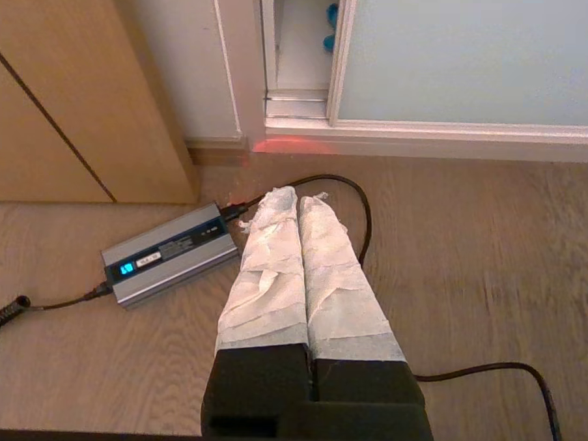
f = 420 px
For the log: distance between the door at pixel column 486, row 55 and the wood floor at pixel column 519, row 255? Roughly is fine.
Just about 0.36 meters.
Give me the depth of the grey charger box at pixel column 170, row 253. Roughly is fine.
Roughly 0.73 meters.
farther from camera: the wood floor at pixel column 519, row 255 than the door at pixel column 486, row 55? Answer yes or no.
Yes
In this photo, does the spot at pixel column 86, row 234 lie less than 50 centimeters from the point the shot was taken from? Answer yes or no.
No
